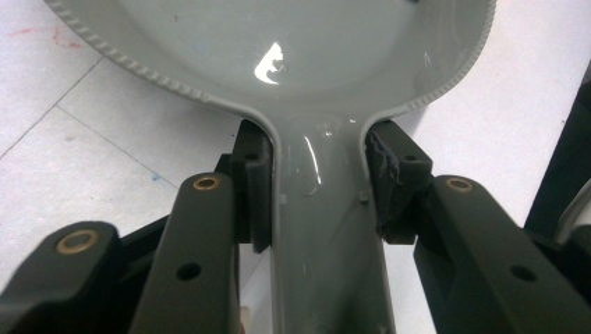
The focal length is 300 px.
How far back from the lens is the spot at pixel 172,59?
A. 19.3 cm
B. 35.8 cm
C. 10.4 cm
C.
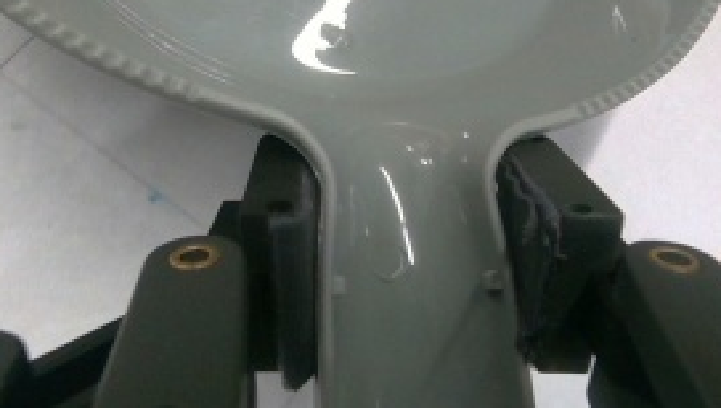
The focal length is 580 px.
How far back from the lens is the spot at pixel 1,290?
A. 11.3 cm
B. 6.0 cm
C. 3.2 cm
A.
